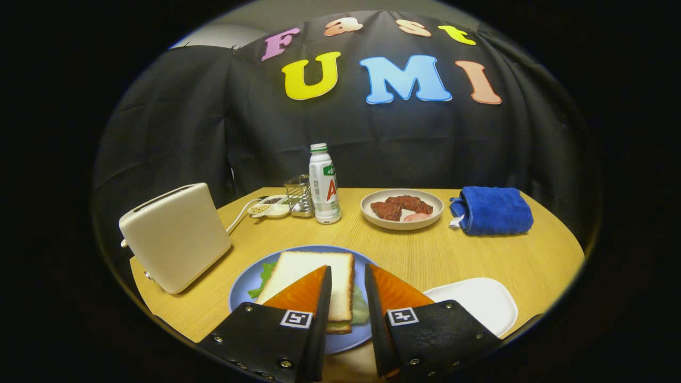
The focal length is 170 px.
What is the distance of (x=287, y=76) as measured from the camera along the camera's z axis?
64.9 cm

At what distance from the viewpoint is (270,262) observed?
239mm

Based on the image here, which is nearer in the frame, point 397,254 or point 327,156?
point 397,254

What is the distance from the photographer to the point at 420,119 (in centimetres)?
56.9

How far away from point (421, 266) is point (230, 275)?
316 mm

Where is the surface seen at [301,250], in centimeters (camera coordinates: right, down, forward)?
(-7.3, 10.0, 27.2)

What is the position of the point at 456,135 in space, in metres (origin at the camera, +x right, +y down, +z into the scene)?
(0.439, -0.286, 0.545)

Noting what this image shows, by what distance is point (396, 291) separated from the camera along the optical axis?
9.5 cm

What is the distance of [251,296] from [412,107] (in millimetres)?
782

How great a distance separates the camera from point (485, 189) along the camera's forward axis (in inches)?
12.84

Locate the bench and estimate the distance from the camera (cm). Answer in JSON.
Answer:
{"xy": [468, 255], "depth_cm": 23.2}

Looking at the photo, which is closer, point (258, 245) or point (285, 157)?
point (258, 245)

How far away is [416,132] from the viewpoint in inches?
23.32

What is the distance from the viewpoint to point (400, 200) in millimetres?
461

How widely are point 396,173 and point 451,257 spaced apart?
0.492 m

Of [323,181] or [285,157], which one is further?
[285,157]

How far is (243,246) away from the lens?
317mm

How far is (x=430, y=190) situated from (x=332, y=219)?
385mm
